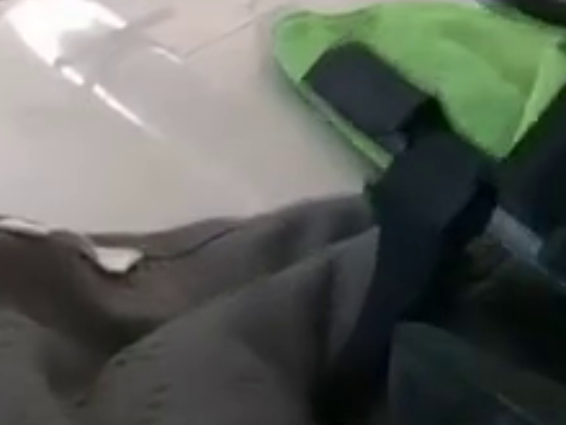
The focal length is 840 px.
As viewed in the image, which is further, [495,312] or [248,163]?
[248,163]

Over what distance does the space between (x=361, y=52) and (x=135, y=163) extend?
5.09 inches

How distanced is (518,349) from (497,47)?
0.709 feet

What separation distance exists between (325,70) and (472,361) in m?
0.174

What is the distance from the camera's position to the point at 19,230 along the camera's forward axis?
0.261 m

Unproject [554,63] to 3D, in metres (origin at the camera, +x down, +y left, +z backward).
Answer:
(-0.063, -0.111, -0.380)

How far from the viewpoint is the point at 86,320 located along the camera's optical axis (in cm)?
26.4

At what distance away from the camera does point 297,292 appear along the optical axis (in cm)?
25.6

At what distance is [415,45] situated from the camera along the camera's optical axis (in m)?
0.417

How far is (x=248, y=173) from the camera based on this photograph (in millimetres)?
363

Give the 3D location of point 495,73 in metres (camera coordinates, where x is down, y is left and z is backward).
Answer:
(-0.061, -0.090, -0.393)

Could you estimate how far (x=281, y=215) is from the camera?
334 millimetres

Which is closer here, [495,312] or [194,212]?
[495,312]

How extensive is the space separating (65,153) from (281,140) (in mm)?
98

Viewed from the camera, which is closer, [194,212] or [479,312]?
[479,312]

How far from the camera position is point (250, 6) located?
0.467 metres

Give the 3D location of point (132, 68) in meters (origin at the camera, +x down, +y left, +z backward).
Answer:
(-0.071, 0.075, -0.407)

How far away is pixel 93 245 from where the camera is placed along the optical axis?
11.87 inches

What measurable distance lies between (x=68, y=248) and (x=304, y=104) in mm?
169

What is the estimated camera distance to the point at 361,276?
0.257 metres

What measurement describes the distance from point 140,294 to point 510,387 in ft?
0.684
